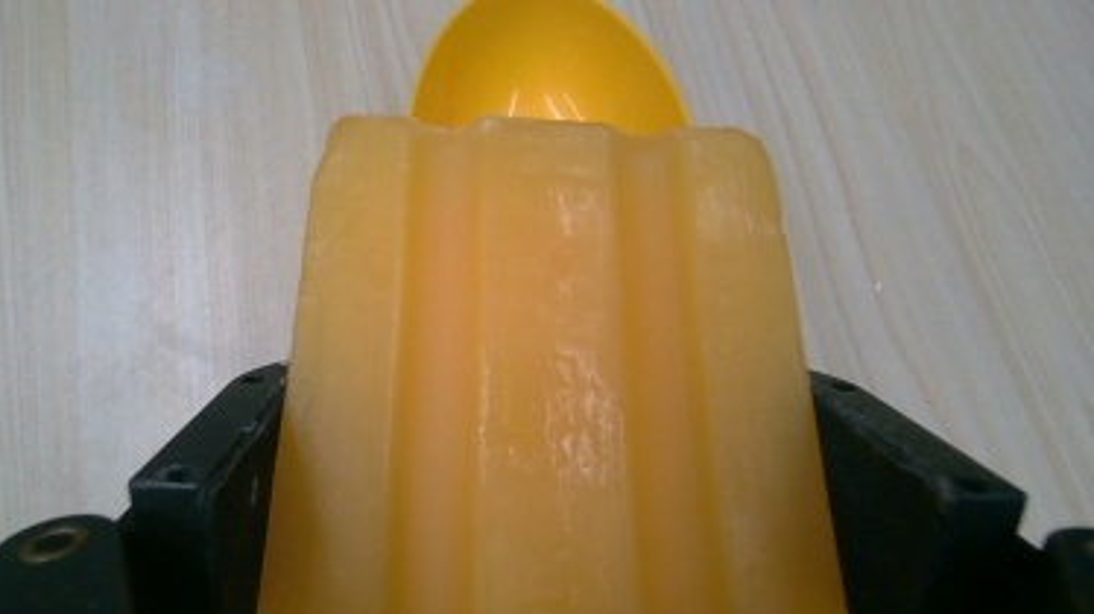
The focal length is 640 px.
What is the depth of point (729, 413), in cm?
7.9
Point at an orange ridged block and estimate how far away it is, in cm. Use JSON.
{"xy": [548, 536], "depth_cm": 7.5}
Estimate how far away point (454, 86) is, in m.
0.185
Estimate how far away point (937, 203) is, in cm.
22.7
